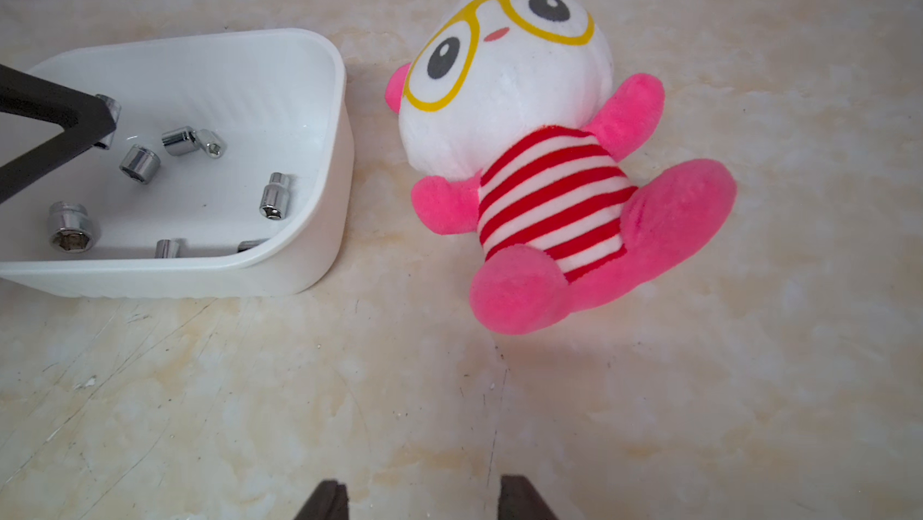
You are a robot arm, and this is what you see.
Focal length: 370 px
Is 'go right' good advice for getting the gripper to the plush doll @ (x=518, y=134), judging by the camera view?
(a) no
(b) yes
b
Does the short socket @ (x=71, y=227) lie within pixel columns 0 to width / 2?
(a) yes
(b) no
a
Reading the camera's view from left to right, is the gripper reached before the plush doll @ (x=518, y=134)?
(a) no
(b) yes
b
Cropping away the upper part of the picture bit by bit, which of the plush doll @ (x=518, y=134) or the short socket @ (x=71, y=227) is the last to remain?
(a) the plush doll
(b) the short socket
b
To put the short socket @ (x=71, y=227) at the image centre by turning the camera, should the camera turn right or left?
(a) left
(b) right
a
